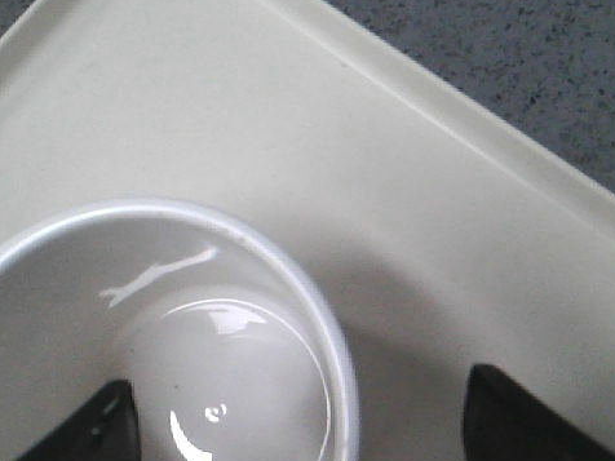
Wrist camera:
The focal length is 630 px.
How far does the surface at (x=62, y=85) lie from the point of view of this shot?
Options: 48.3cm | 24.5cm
24.5cm
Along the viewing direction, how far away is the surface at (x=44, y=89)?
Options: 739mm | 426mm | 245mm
245mm
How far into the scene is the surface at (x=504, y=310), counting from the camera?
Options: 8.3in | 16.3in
8.3in
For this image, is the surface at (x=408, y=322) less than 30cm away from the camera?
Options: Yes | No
Yes
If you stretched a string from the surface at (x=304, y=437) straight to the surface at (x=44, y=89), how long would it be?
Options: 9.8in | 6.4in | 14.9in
6.4in
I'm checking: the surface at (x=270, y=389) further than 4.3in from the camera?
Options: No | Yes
Yes
